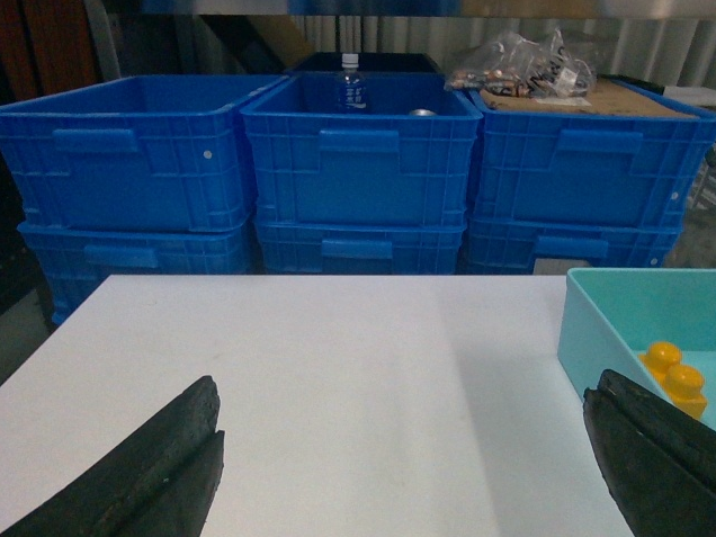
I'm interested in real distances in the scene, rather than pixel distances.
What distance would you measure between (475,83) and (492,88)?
0.097 ft

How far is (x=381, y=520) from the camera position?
1.062 ft

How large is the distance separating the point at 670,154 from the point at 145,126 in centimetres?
68.3

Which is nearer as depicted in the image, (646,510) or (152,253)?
(646,510)

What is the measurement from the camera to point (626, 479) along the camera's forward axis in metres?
0.086

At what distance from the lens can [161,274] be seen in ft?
2.138

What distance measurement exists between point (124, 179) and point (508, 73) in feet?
2.057

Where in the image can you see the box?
[606, 319]

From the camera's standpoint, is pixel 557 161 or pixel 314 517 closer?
pixel 314 517

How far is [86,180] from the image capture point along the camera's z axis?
602mm

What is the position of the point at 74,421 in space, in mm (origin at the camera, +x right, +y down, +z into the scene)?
(-256, 139, 413)

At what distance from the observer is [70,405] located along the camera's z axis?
0.430 metres

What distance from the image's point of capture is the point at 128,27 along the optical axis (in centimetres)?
100.8

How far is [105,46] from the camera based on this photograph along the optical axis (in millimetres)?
934

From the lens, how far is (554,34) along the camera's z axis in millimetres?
803

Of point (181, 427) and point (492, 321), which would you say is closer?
point (181, 427)

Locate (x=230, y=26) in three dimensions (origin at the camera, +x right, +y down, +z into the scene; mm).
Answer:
(-362, -689, 1312)

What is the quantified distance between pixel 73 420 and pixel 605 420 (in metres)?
0.458
